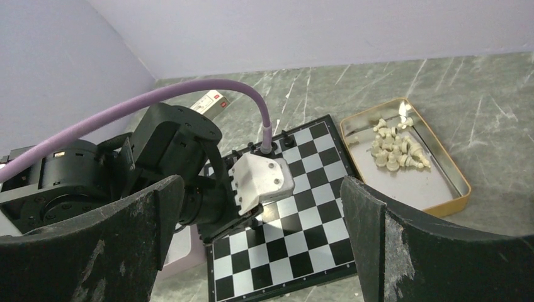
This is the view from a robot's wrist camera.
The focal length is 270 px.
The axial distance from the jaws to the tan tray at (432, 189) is 0.13 meters.
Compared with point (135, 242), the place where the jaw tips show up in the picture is higher.
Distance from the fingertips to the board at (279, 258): 0.30 meters.
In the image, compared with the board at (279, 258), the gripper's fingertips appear higher.
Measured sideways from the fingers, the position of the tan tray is 0.24 meters right.
